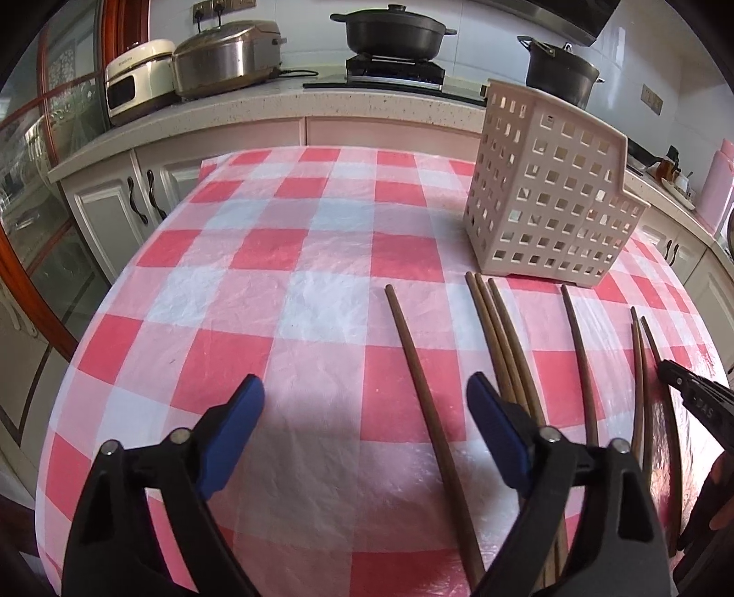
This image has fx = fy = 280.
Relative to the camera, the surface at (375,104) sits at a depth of 34.0 cm.
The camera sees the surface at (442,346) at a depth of 17.0 cm.
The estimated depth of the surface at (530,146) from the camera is 13.1 cm.
